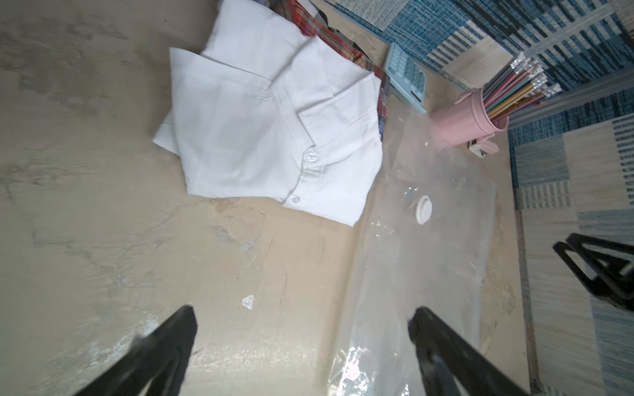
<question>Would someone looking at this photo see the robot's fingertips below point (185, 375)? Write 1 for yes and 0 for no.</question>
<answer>0.</answer>
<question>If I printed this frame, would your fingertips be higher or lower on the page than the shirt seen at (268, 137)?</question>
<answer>In the frame, the fingertips appear lower than the shirt seen at (268, 137).</answer>
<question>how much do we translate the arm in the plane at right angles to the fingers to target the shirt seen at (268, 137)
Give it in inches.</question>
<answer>To line the gripper up with the shirt, it should move 2.1 in to the left and 0.7 in up.</answer>
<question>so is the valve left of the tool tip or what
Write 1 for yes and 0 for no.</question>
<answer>0</answer>
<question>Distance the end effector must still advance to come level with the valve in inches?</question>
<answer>The remaining forward travel before the fingers are even with the valve is 13.6 in.</answer>
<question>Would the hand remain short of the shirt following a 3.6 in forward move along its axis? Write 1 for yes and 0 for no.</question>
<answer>1</answer>
